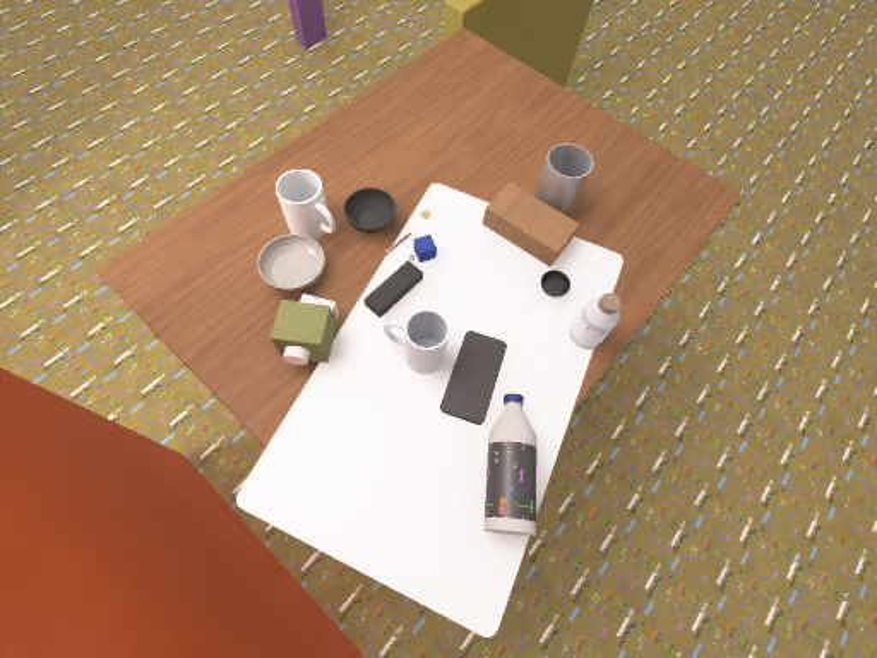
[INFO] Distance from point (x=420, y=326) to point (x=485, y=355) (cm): 11.9
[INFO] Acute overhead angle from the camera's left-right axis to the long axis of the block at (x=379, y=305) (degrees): 49
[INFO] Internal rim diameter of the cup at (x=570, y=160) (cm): 7.6
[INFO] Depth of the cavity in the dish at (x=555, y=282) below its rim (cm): 1.6
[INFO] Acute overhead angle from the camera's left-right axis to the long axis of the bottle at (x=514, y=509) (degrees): 84
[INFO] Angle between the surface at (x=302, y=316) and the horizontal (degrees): 0
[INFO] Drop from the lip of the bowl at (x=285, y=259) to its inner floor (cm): 2.5
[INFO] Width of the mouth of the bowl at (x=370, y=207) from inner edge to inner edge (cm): 8.9
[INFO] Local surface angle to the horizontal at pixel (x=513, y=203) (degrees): 0
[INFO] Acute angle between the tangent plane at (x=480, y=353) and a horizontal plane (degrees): 0
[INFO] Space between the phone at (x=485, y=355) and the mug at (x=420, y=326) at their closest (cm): 1.8
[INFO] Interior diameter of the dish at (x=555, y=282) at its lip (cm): 5.0
